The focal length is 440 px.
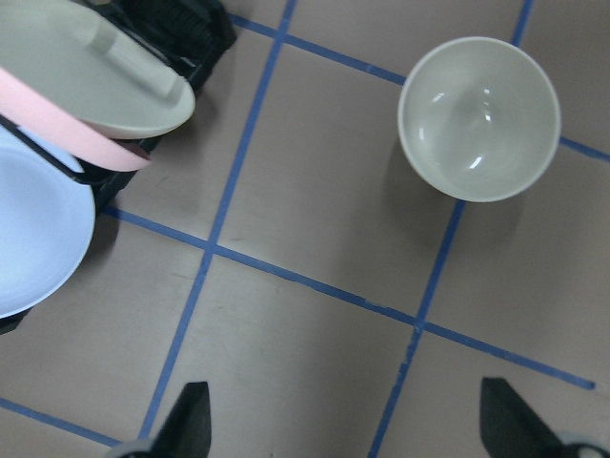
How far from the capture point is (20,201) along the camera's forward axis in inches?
17.81

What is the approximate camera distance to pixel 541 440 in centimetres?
11.0

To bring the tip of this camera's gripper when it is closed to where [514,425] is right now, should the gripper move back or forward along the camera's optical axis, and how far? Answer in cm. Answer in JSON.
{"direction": "back", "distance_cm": 4.0}

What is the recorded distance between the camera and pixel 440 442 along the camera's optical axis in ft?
1.605

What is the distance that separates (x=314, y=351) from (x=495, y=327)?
0.658 ft

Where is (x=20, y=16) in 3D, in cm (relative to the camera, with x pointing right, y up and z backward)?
(-22.7, 17.0, -34.8)

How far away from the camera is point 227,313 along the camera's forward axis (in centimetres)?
47.9

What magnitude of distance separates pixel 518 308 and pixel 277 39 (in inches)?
15.40

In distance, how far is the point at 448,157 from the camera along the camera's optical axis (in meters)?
0.471

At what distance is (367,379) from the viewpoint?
48.5 cm

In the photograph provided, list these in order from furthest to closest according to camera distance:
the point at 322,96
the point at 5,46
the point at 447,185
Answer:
the point at 322,96
the point at 447,185
the point at 5,46

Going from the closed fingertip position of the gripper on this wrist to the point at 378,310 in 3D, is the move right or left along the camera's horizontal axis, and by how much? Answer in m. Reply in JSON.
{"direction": "right", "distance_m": 0.065}

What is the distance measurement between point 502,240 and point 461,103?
155 mm

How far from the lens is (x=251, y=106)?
1.548ft

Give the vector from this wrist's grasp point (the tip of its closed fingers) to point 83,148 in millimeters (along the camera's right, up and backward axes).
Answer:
(-163, 113, -137)

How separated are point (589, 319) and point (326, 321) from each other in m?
0.291

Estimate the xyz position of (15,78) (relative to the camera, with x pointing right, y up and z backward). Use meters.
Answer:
(-0.171, 0.089, -0.257)

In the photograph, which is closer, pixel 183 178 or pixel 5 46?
pixel 5 46

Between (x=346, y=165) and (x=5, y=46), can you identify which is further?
(x=346, y=165)

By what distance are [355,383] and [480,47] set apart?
14.36 inches

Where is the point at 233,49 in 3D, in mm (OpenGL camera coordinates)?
(-79, 193, -470)

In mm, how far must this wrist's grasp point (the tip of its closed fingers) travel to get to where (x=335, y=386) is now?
344

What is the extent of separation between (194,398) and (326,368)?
0.369 metres

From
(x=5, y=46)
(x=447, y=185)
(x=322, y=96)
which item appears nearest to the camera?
(x=5, y=46)

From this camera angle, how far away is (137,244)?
474 millimetres

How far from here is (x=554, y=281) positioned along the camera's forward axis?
0.485 m
